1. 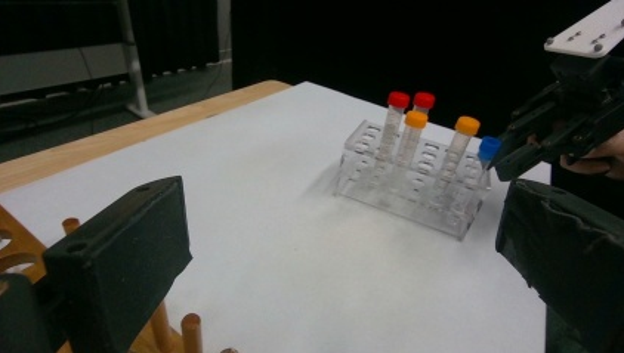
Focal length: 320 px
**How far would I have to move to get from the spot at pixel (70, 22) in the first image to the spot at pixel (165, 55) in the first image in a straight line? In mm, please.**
625 mm

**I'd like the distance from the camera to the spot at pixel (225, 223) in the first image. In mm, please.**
334 mm

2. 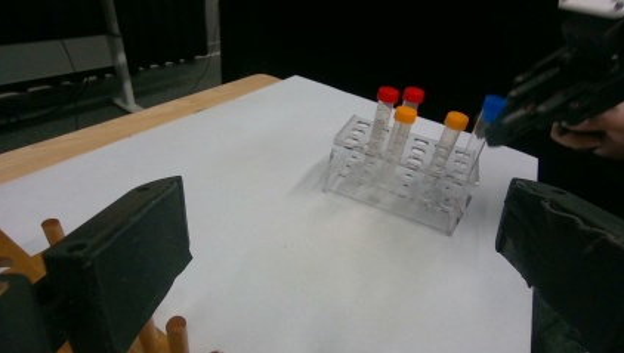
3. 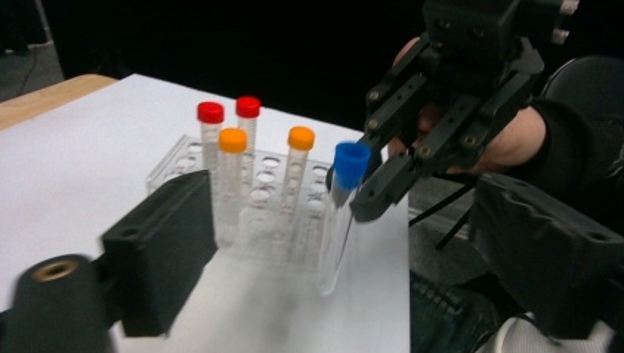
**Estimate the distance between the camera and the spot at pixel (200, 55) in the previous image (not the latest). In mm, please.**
2558 mm

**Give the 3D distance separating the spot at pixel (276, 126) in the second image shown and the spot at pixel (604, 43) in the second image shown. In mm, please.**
391 mm

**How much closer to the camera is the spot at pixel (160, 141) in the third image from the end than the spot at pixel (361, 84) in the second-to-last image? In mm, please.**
810 mm

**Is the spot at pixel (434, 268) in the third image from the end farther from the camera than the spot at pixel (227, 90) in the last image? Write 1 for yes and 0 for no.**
0

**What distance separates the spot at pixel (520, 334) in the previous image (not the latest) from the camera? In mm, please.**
265 mm

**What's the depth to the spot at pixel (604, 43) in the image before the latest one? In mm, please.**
268 mm

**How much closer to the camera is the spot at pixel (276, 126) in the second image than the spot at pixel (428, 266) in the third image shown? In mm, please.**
675 mm

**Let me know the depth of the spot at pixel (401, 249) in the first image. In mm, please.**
332 mm

